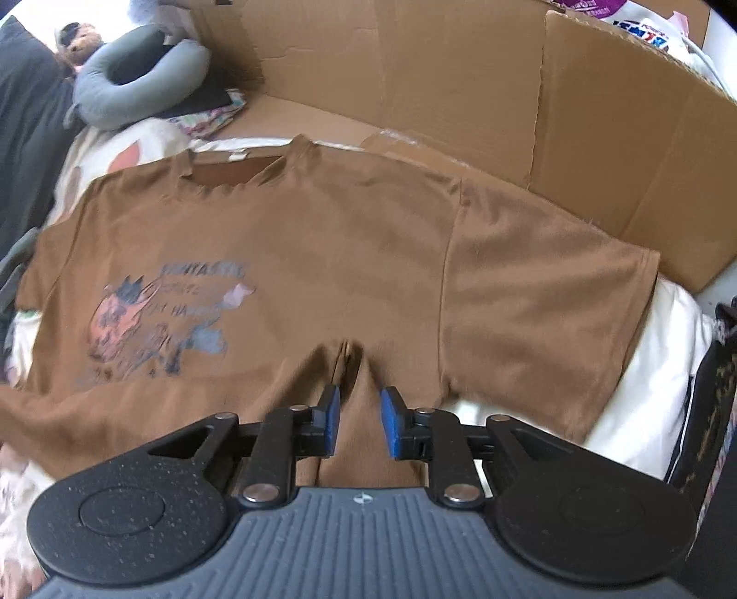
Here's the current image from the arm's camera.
Query: Which lies at the greater depth: the point at 594,442 or the grey neck pillow at 134,83?
a: the grey neck pillow at 134,83
b: the point at 594,442
Result: a
Query: Is the gap between the camera and the point at 543,349 smaller than 6.2 inches?
a: No
b: Yes
Result: a
Query: Please verify whether the lens is less than 2 inches from the point at 575,454.
a: No
b: Yes
Result: a
Query: How far apart are the point at 125,255 and the grey neck pillow at 134,83 in real space, point to point?
a: 13 inches
b: 22 inches
Result: a
Query: What's the z-distance of the point at 518,202 from the camera?
a: 5 inches
b: 12 inches
c: 8 inches
Result: b
Query: Report the point-to-point distance between the point at 575,454 and the point at 518,202.
a: 11 inches
b: 19 inches
c: 7 inches
Result: a
